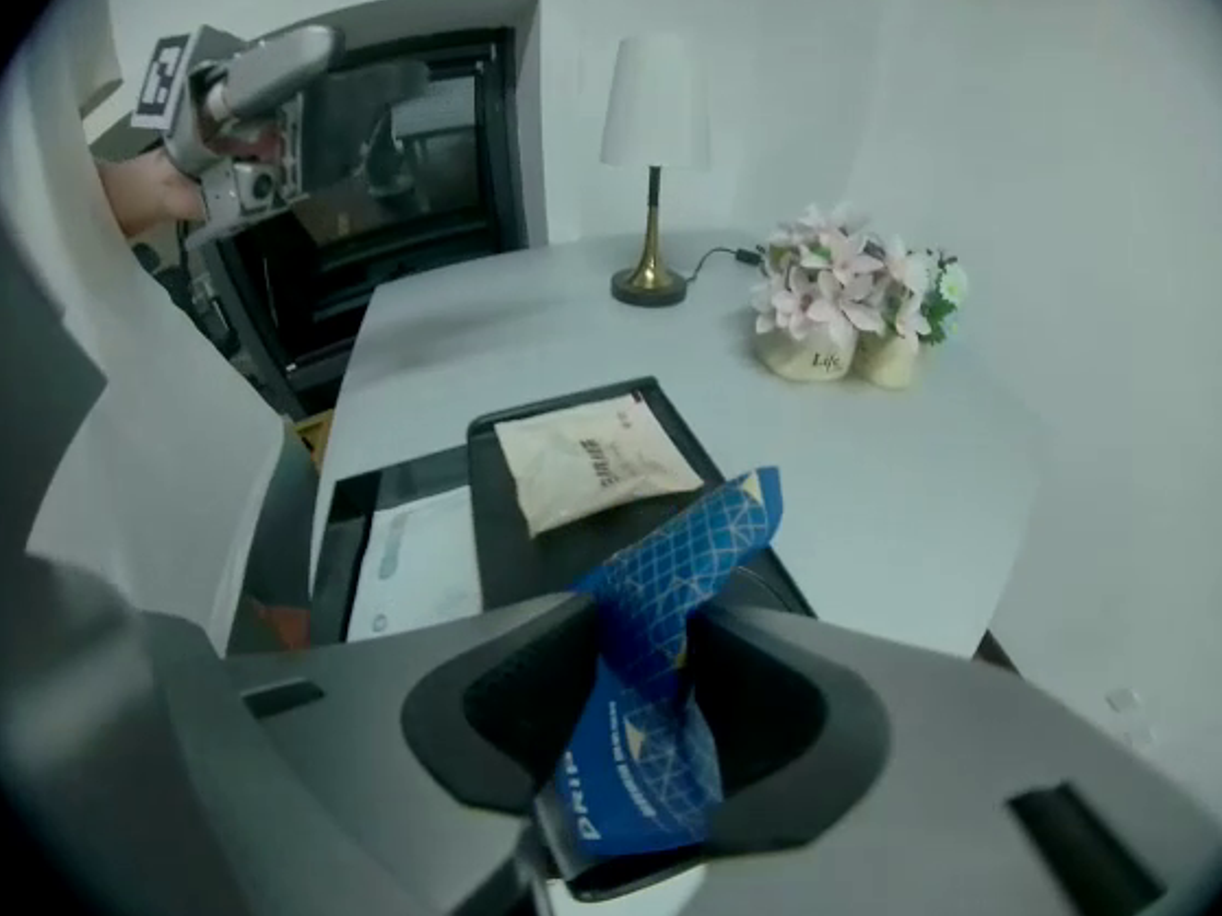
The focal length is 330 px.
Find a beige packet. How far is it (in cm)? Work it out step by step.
Location: (589, 462)
Edge pixels: (513, 481), (667, 436)
Size in the image = √((667 − 513)² + (481 − 436)²) = 160 px
Actual size ≈ 9.4 cm
Distance = focal length × actual size / size in the image = 330 × 9.4 / 160 = 19.4 cm
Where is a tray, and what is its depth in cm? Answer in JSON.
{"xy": [508, 552], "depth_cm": 15.1}
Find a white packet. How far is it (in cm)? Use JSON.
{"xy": [418, 560], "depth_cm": 18.0}
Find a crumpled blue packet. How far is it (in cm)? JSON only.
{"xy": [678, 606], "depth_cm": 9.2}
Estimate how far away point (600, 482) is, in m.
0.170
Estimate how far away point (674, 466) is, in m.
0.186
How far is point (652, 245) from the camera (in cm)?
47.5
